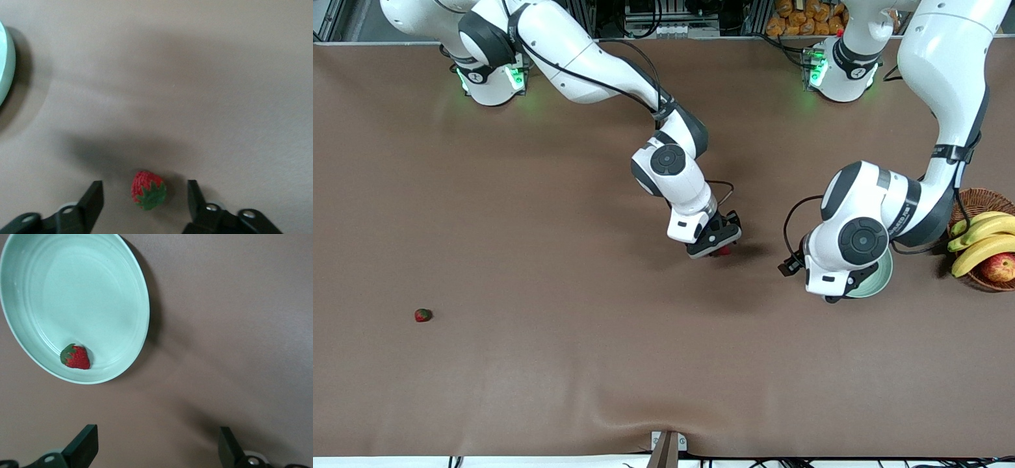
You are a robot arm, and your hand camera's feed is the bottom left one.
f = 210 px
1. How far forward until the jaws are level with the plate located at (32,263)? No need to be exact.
10 cm
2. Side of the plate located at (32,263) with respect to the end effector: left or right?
left
